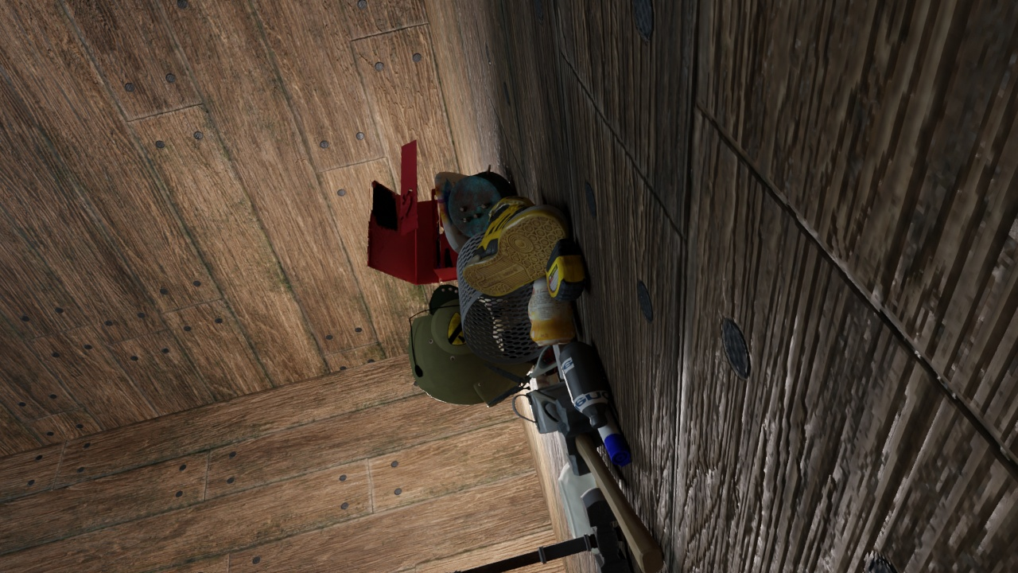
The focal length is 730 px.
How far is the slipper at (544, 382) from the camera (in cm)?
143.5
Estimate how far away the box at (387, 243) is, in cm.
155.0
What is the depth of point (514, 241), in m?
0.938
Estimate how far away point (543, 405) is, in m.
1.131
